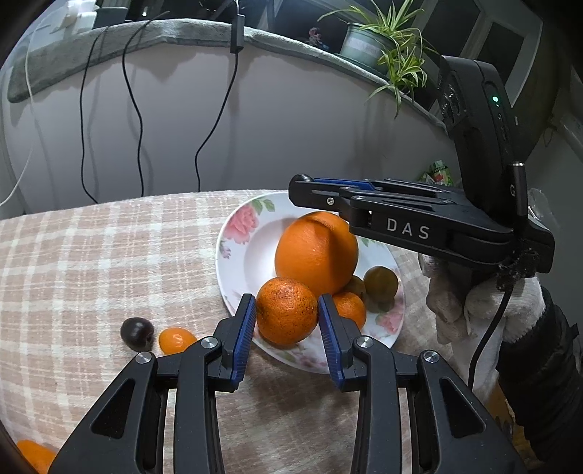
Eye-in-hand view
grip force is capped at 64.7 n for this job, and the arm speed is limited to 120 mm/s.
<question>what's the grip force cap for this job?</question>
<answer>the grip force is capped at 64.7 n.</answer>
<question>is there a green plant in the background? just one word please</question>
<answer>yes</answer>
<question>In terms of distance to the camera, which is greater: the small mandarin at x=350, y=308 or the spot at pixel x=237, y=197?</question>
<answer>the spot at pixel x=237, y=197</answer>
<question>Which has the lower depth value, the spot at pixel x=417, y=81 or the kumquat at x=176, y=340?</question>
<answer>the kumquat at x=176, y=340</answer>
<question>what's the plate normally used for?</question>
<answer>it's normally used for holding or serving food.</answer>
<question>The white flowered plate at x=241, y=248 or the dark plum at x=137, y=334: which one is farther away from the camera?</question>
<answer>the white flowered plate</answer>
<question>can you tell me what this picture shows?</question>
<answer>a black gripper is holding an orange fruit near a floral plate of fruit on a table, with a gloved hand and a potted plant farther back.</answer>
